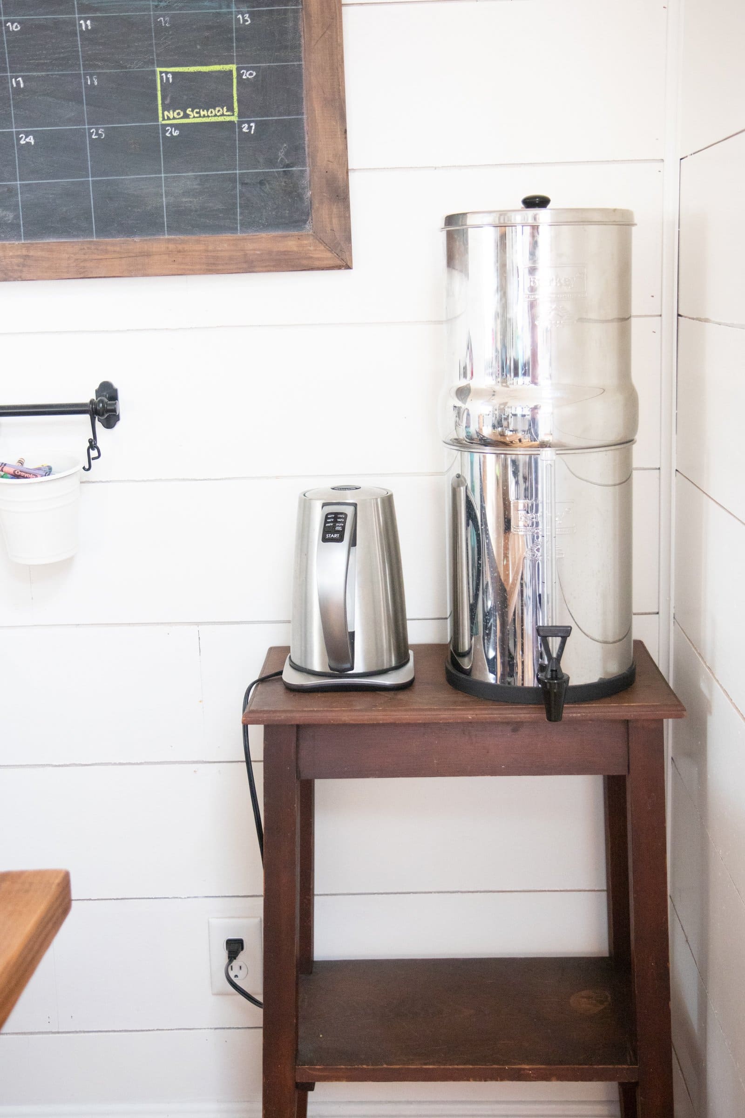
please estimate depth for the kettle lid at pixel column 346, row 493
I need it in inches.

approximately 72.6 in

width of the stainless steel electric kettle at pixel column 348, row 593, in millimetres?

approximately 126 mm

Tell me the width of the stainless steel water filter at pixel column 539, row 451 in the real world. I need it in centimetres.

approximately 19.1 cm

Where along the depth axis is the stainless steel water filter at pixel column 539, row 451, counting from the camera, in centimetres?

approximately 171.2 cm

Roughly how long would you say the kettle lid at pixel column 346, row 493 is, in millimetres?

approximately 103 mm

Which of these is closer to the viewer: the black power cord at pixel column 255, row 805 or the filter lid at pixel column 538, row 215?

the filter lid

